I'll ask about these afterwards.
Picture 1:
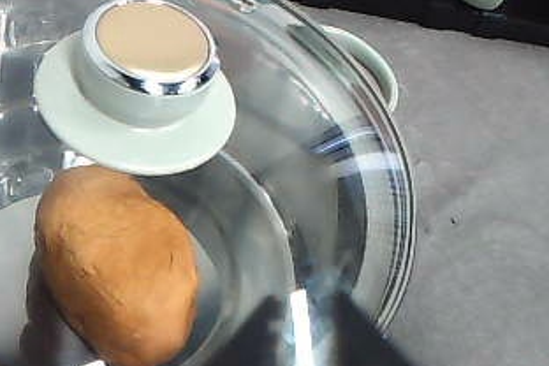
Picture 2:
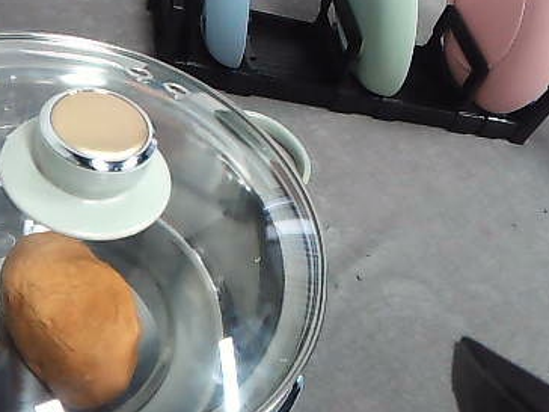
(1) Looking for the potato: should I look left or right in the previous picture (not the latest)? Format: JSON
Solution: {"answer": "left"}
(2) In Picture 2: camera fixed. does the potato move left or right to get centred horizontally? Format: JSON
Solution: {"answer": "right"}
